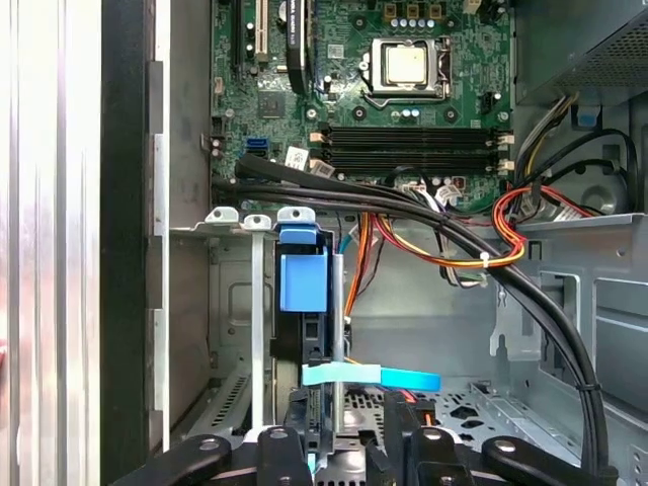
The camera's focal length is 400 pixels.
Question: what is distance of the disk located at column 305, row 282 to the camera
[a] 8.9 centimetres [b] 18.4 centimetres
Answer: b

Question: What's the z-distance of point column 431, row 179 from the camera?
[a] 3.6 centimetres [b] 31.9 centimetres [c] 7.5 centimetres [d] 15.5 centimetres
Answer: b

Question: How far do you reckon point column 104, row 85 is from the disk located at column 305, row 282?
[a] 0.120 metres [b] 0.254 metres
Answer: a

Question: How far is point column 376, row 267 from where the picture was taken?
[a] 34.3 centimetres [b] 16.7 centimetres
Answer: a

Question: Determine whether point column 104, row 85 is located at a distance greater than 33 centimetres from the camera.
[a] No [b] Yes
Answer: a

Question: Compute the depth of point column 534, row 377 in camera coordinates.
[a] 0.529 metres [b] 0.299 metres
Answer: b

